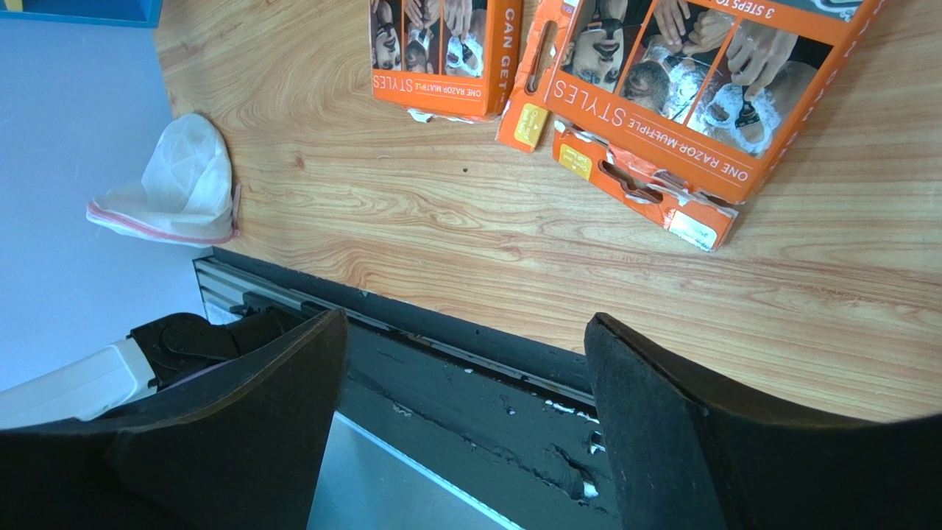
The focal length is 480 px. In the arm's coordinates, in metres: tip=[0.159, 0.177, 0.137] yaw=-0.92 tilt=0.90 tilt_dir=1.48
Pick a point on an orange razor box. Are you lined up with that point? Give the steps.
Orange razor box: at (697, 77)
Where the gripper would land, going straight down: (640, 236)
Offset right in the image: about 0.027 m
Offset up in the image: about 0.073 m
Image right, in the arm's axes = (cos(yaw), sin(yaw)) = (cos(-0.92), sin(-0.92)) = (0.606, -0.796)
Image up, in the arm's axes = (-sin(yaw), cos(yaw)) = (0.796, 0.606)
Move = offset right * image right + offset up * image up = 0.027 * (0.606, -0.796) + 0.073 * (0.796, 0.606) = (0.074, 0.023) m
Target = tip + move = (0.159, 0.177) + (0.074, 0.023) = (0.233, 0.200) m
Length of the move = sqrt(0.074^2 + 0.023^2) = 0.077 m
Lined up (within 0.02 m)? 0.077 >= 0.02, so no
